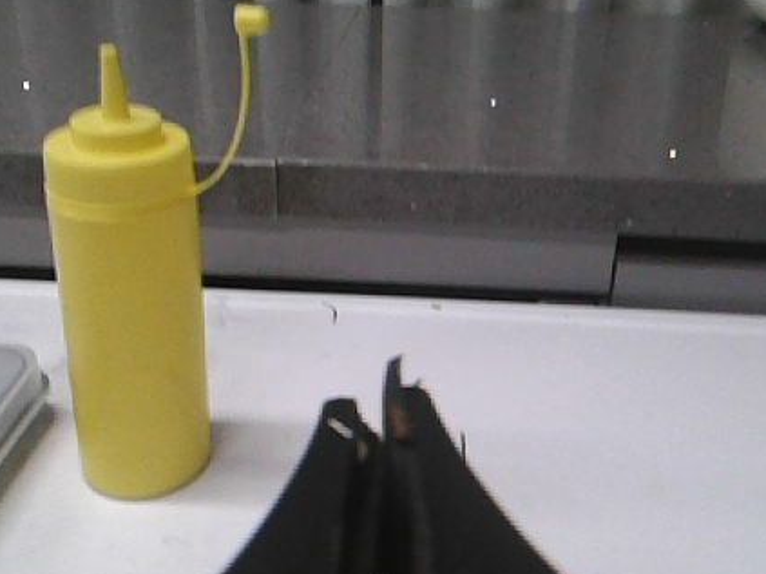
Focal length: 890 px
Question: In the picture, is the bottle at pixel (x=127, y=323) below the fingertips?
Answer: no

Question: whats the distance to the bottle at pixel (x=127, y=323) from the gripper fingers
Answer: 28.9 cm

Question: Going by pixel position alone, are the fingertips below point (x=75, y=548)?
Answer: no

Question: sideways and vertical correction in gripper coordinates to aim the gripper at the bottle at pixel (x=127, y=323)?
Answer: 10.6 cm to the left, 10.7 cm down

